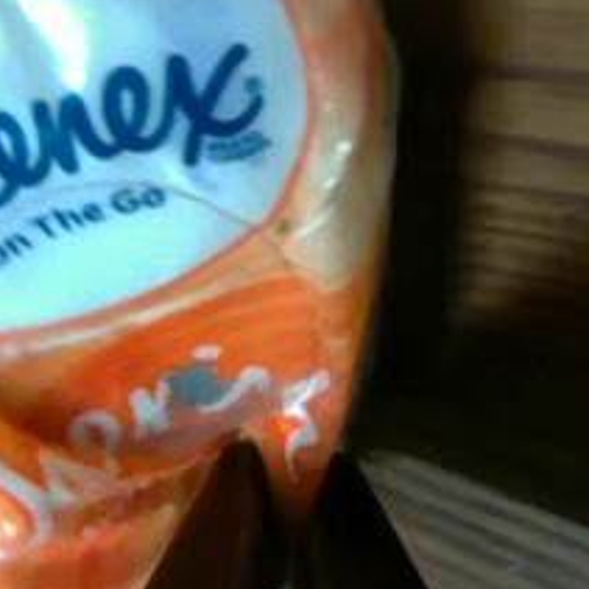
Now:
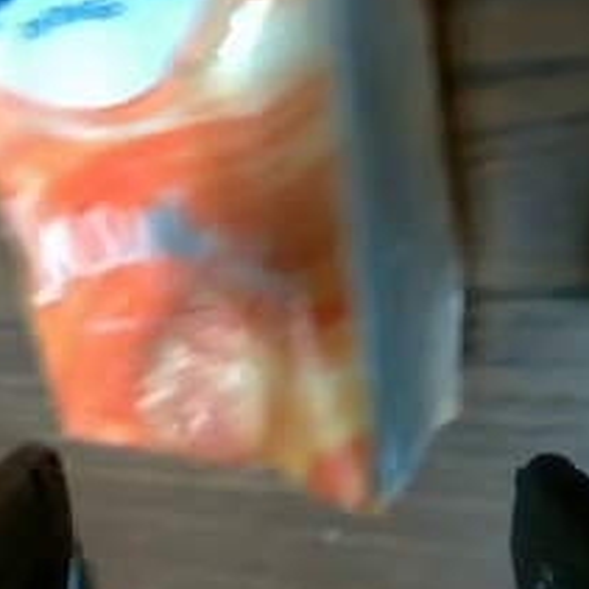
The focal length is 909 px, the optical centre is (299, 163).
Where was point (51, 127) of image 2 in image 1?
moved
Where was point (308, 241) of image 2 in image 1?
moved
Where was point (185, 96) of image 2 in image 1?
moved
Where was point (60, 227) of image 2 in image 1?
moved
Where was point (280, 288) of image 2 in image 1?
moved
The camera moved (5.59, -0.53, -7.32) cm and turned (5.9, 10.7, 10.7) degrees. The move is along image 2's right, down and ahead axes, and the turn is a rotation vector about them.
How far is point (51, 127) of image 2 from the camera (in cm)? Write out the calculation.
In image 1: it moved, so can't triangulate
Estimated depth ≈ 9.5 cm
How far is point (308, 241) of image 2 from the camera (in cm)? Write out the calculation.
In image 1: it moved, so can't triangulate
Estimated depth ≈ 9.1 cm
